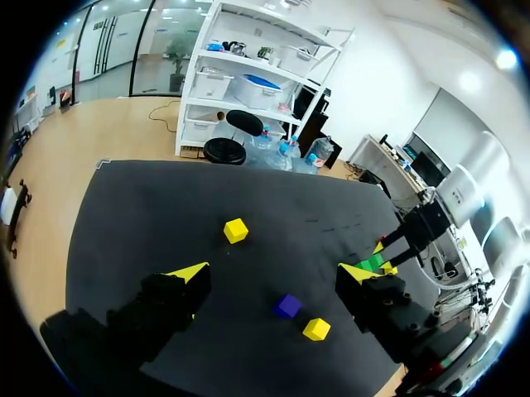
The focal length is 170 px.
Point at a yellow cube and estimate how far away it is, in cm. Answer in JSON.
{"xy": [236, 231], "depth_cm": 29.1}
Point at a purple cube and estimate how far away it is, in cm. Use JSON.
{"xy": [290, 305], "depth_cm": 23.5}
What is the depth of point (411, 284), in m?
0.417
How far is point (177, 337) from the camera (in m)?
0.161
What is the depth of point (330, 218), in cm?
46.6
